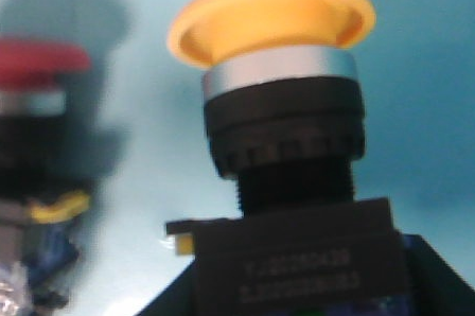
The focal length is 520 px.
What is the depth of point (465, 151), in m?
0.180
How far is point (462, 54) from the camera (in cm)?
17.6
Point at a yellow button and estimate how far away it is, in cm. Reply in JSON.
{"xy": [284, 10], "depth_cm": 9.8}
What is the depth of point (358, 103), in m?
0.101
